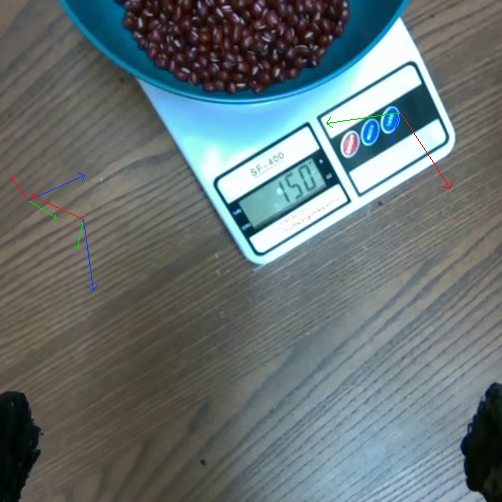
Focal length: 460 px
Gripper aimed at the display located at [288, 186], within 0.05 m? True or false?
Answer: true
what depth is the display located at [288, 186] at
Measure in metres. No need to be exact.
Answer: 0.28
